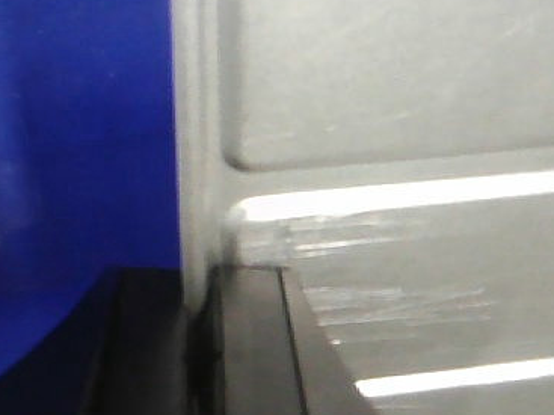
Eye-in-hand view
Question: is the ridged tray floor at pixel (443,61) further away than 20 cm from cam
True or false?
Answer: False

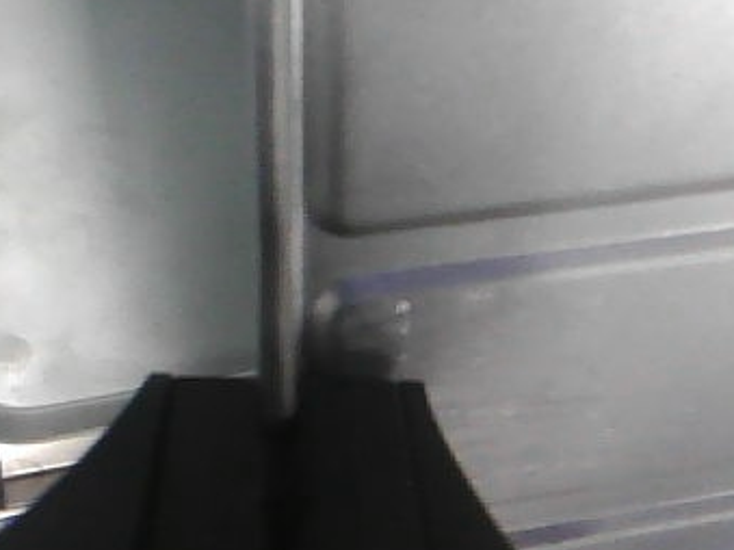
Question: is the silver tray at pixel (633,185) further away than 30 cm from cam
True or false?
Answer: False

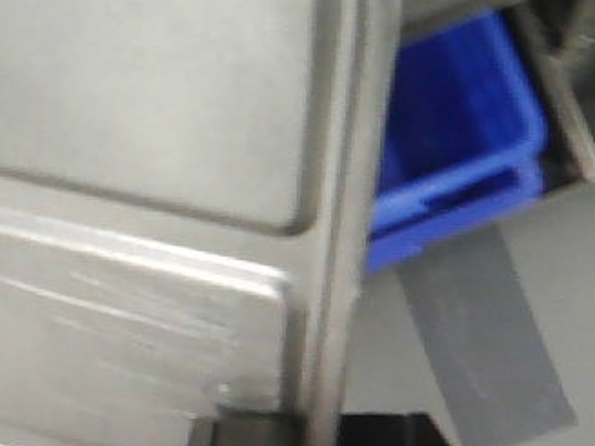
Question: is the silver tray at pixel (13,190) further away than 8 cm from cam
True or false?
Answer: True

